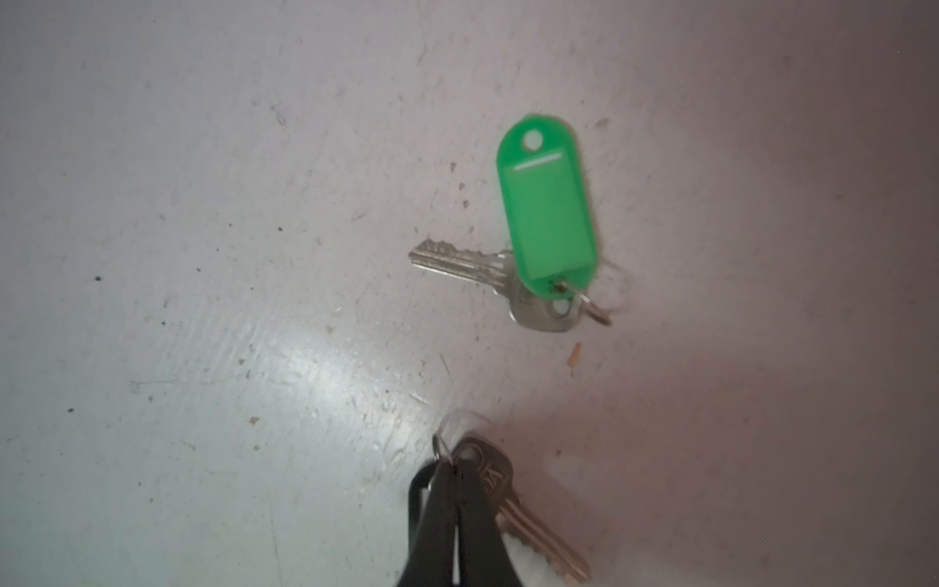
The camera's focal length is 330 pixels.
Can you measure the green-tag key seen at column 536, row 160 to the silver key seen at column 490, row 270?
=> approx 3.3 centimetres
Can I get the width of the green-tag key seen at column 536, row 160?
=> Best guess: 2.3 centimetres.
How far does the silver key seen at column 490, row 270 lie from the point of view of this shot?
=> It's 10.4 centimetres away.
